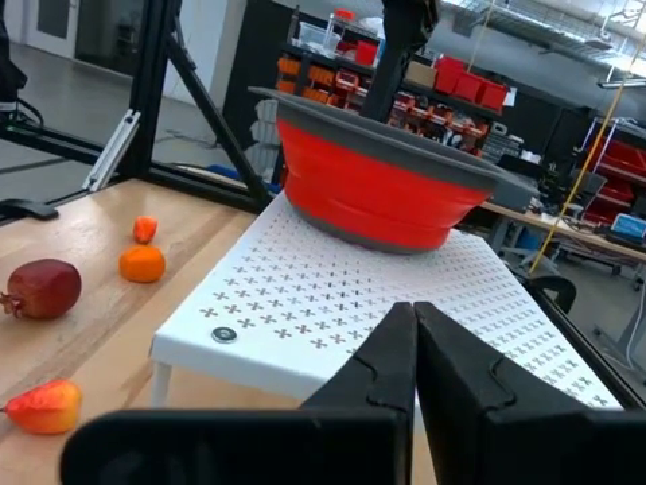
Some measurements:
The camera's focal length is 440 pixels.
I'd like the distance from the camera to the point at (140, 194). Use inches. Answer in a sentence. Seen from the camera, the point at (140, 194) lies at a depth of 27.0 in.
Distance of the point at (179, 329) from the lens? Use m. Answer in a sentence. The distance between the lens and the point at (179, 329) is 0.170 m.
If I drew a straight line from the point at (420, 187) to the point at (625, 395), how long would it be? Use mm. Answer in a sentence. Taking depth into account, the point at (420, 187) and the point at (625, 395) are 410 mm apart.
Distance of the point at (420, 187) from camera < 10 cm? no
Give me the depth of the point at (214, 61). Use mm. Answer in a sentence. From the viewpoint of this photo, the point at (214, 61) is 4544 mm away.
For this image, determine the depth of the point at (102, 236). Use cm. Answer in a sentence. Relative to the camera, the point at (102, 236) sits at a depth of 52.6 cm.
